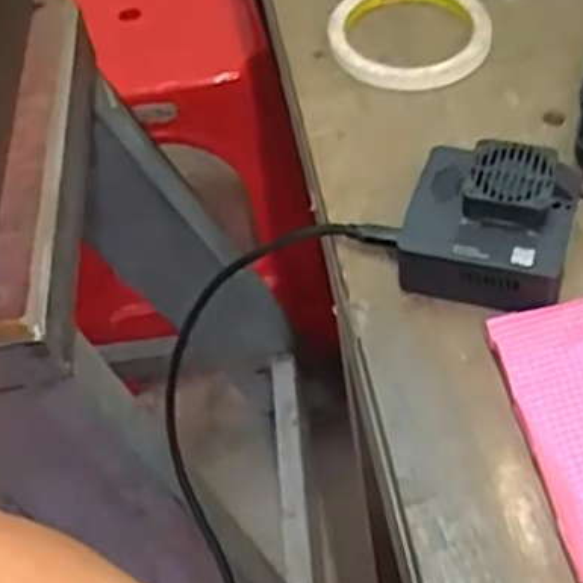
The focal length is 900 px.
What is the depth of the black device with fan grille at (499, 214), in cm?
43.1
